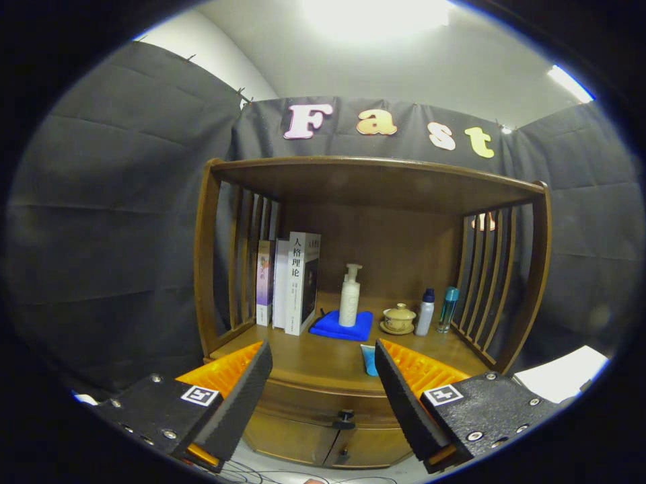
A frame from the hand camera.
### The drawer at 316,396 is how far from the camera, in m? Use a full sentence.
The camera sees the drawer at 316,396 at a depth of 0.257 meters.

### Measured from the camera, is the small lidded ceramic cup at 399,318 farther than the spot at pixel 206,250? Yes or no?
yes

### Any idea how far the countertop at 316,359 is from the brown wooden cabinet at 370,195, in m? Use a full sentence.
The straight-line distance between the countertop at 316,359 and the brown wooden cabinet at 370,195 is 0.386 meters.

